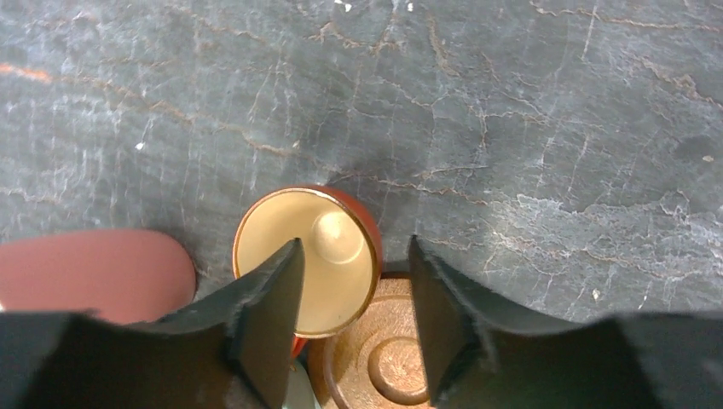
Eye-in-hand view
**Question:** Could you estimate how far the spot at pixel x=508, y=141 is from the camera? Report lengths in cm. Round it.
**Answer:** 18 cm

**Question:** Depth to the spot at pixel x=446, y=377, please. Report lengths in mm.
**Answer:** 88 mm

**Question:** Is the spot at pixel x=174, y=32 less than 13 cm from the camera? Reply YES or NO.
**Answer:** NO

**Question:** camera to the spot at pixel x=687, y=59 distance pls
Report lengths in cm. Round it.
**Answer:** 15 cm

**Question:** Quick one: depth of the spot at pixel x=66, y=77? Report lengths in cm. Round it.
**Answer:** 23 cm

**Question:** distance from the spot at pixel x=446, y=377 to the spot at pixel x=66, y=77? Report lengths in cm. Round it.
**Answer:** 28 cm

